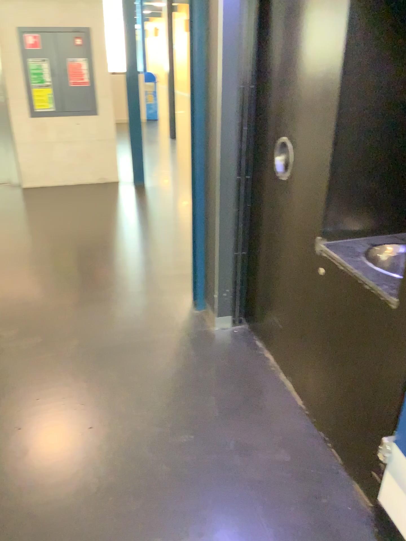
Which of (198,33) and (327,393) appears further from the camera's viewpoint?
(198,33)

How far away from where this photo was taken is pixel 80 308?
9.84 feet

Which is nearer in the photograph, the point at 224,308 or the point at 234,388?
the point at 234,388

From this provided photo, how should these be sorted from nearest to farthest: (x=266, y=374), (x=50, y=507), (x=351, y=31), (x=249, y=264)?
(x=351, y=31)
(x=50, y=507)
(x=266, y=374)
(x=249, y=264)

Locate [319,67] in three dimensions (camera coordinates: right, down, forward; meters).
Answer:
(0.43, -0.73, 1.66)

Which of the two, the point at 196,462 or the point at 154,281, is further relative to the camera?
the point at 154,281

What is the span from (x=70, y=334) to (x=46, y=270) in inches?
37.8

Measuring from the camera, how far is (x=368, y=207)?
1825mm

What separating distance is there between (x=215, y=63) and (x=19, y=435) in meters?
1.94

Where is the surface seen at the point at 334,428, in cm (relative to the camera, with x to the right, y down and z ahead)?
(54, 68, 186)

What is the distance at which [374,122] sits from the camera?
1.68 m

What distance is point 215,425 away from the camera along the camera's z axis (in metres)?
2.07

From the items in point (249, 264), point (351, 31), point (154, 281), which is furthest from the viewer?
point (154, 281)

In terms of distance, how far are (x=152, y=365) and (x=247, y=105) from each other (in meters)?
1.46

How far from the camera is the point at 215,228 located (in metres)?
2.56

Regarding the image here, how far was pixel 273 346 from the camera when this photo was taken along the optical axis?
2.45 meters

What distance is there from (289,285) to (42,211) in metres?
3.44

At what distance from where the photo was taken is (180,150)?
264cm

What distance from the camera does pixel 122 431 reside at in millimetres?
2033

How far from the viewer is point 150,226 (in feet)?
14.3

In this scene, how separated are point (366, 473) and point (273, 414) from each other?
1.63ft

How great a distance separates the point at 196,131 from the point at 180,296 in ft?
4.00

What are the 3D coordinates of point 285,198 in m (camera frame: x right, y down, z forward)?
(0.39, -0.31, 2.12)
